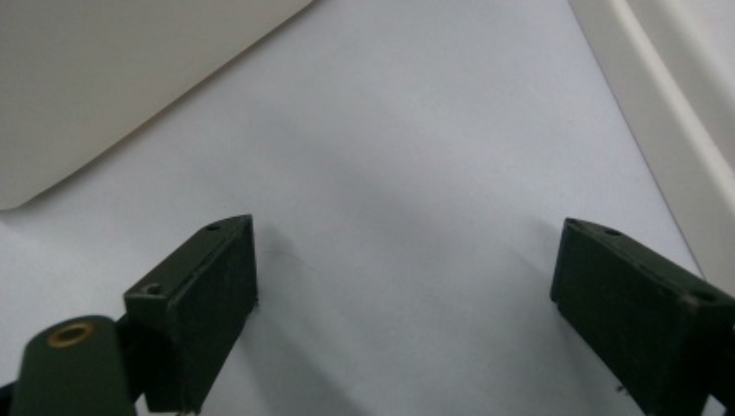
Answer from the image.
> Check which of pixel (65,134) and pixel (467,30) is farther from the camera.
Pixel (467,30).
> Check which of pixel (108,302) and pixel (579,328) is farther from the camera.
Pixel (108,302).
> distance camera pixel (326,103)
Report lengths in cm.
14.5 cm.
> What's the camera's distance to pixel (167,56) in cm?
12.7 cm.
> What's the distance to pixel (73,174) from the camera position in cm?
12.6 cm.
